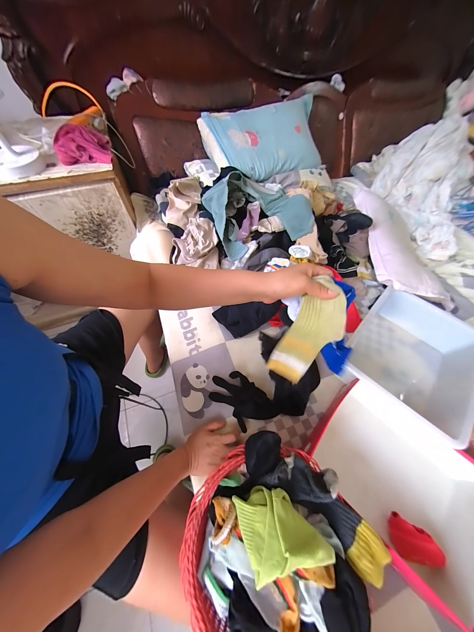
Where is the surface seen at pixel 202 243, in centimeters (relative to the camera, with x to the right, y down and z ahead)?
(-10.4, -22.2, 62.8)

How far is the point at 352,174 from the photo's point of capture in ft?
3.763

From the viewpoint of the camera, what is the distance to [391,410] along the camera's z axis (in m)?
0.541

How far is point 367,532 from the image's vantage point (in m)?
0.337

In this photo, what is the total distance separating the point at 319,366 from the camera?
0.592 meters

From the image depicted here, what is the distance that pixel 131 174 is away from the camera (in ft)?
2.806

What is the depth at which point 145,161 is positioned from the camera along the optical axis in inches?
32.76

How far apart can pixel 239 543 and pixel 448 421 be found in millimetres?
496

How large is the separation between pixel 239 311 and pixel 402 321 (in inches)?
20.73

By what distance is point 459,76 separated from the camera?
44.34 inches

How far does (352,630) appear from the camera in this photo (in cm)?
27.8

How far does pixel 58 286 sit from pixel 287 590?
0.512m

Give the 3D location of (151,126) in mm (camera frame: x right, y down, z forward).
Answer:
(-327, -723, 786)

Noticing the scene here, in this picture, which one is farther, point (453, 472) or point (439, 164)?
point (439, 164)

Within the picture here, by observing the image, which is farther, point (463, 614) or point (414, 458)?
point (414, 458)

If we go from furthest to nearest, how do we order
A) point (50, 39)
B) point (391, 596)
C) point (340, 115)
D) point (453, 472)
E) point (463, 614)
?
point (340, 115)
point (50, 39)
point (453, 472)
point (391, 596)
point (463, 614)

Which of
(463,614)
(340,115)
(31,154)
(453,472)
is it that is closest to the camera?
(463,614)

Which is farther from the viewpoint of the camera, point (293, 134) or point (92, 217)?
point (293, 134)

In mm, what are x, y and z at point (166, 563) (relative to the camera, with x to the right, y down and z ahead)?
(-129, 449, 374)

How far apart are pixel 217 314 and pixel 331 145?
1101 mm

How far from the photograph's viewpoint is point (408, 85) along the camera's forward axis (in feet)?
3.306

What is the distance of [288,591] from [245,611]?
6.7 cm

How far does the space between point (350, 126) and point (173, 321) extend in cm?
132.8
